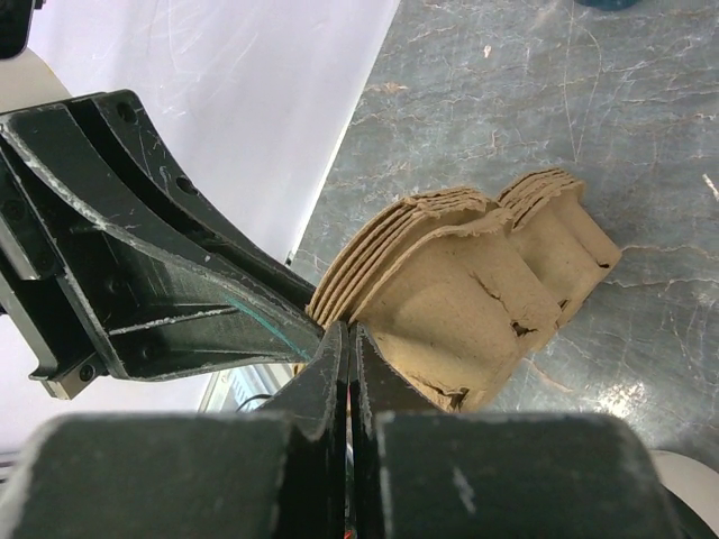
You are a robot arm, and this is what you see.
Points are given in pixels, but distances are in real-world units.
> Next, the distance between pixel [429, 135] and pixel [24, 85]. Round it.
I'd say 32 cm.
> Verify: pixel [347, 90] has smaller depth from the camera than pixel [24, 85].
No
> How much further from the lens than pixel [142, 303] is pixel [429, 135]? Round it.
I'd say 24 cm.
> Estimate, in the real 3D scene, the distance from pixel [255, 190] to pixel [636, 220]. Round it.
roughly 43 cm
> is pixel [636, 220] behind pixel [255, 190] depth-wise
No
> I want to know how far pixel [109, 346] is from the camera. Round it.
That's 16 cm.
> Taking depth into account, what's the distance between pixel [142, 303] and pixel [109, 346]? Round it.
~2 cm
